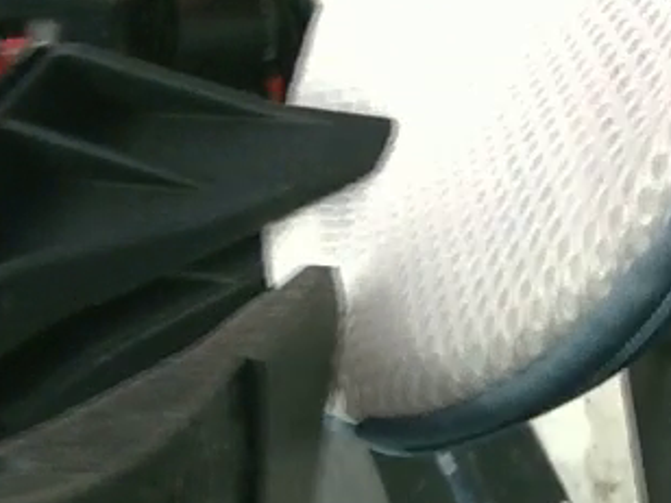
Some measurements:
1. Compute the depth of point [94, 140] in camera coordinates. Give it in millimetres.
Approximately 212 mm.
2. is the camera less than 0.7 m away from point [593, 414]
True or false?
True.
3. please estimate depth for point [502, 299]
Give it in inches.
Approximately 4.9 in.
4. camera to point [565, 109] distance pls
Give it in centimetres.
Approximately 12.5 cm.
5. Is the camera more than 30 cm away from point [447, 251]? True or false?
False.
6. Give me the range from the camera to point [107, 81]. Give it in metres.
Approximately 0.213 m.
